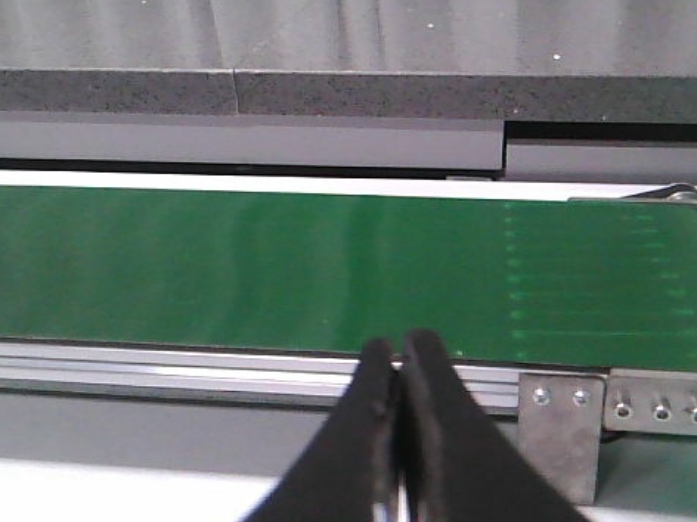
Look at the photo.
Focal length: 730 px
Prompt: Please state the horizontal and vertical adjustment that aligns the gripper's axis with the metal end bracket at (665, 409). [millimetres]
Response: 101 millimetres to the right / 107 millimetres down

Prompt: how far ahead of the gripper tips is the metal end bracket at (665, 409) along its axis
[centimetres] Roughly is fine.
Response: 14 centimetres

